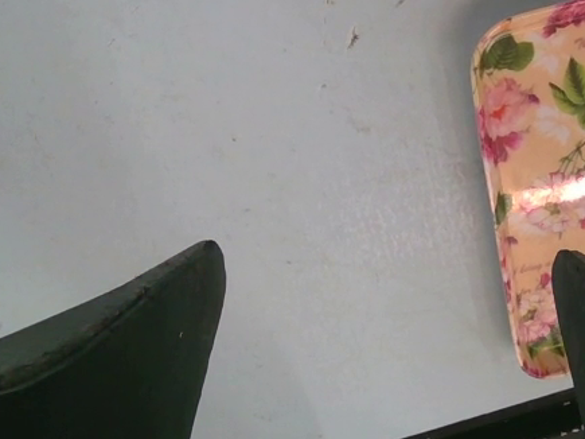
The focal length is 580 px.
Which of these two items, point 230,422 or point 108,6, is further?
point 230,422

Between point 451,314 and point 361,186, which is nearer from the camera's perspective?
point 361,186

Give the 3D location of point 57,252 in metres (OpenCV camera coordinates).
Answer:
(-0.115, 0.016, 0.312)

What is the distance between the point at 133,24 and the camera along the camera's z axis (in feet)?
0.868

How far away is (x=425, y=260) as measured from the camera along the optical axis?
0.311 metres

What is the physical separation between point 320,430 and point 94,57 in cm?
24.4

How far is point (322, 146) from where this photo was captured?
28.6 cm

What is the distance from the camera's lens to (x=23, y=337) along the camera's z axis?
0.098 metres

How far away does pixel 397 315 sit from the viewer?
32.6 cm

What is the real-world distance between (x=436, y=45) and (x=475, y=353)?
0.603ft

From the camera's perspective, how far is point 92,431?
0.092 meters

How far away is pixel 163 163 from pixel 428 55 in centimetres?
13.7

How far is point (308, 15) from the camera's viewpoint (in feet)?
0.854

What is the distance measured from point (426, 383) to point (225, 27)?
23.1 cm

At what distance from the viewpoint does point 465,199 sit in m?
0.296

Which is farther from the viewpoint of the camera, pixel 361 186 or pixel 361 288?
pixel 361 288

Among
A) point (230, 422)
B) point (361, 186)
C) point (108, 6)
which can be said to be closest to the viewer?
point (108, 6)

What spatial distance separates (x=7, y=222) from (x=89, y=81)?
8.3 cm

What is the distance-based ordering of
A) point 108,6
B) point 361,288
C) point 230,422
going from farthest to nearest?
point 230,422 → point 361,288 → point 108,6

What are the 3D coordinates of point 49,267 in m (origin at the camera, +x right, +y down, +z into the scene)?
(-0.119, 0.023, 0.315)

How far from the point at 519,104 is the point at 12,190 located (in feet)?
0.813

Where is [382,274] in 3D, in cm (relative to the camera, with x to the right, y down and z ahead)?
(5.0, 3.0, 31.5)

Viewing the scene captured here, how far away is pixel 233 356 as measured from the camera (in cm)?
33.8
